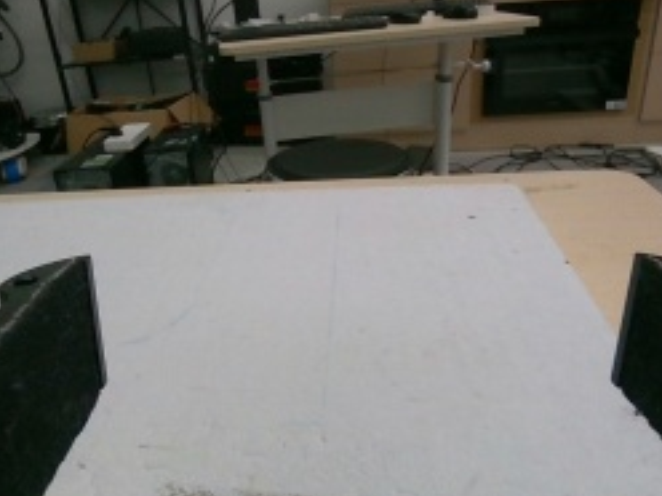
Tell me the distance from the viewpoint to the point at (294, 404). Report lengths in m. 0.235
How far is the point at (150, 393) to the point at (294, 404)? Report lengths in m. 0.064
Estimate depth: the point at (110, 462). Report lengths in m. 0.208
